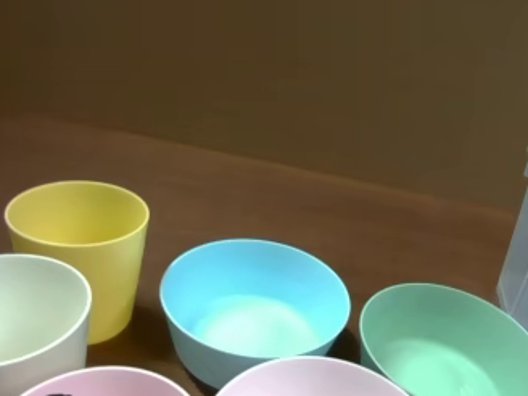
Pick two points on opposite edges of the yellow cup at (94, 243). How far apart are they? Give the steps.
Physical span ≈ 8.6 cm
Edge pixels: (45, 183), (134, 293)
Apparent span = sqrt((134 - 45)^2 + (293 - 183)^2) = 141 px
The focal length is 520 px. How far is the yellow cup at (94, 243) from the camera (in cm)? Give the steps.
Depth = focal length * physical span / apparent span = 520 * 8.6 / 141 = 31.7 cm
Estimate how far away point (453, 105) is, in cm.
57.7
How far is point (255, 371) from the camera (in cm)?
27.0
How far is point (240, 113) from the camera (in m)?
0.600
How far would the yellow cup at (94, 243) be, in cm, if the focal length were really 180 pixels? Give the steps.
Depth = focal length * physical span / apparent span = 180 * 8.6 / 141 = 11.0 cm
